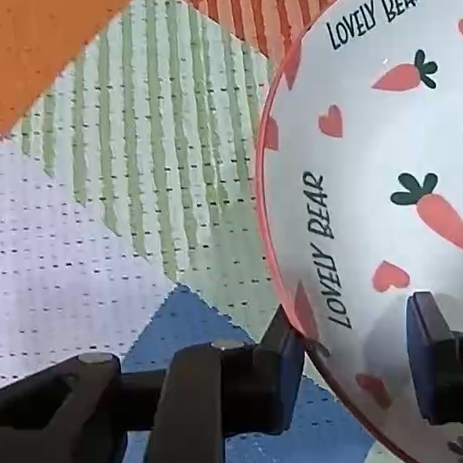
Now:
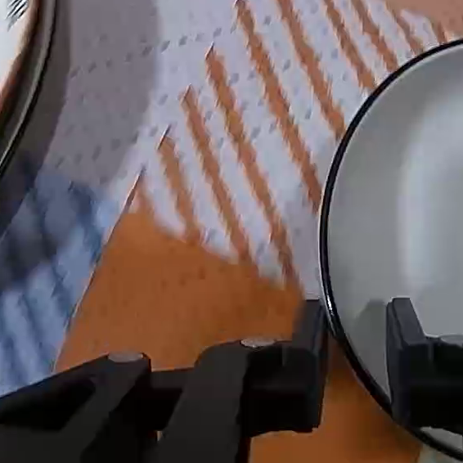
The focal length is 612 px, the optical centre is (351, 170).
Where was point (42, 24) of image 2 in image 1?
out of view
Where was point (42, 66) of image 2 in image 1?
out of view
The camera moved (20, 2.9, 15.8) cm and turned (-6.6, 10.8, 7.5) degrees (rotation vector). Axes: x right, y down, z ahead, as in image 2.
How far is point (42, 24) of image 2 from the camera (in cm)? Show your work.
In image 1: out of view, so can't triangulate
Estimated depth ≈ 15.8 cm
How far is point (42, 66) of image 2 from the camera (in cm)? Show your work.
In image 1: out of view, so can't triangulate
Estimated depth ≈ 16.0 cm
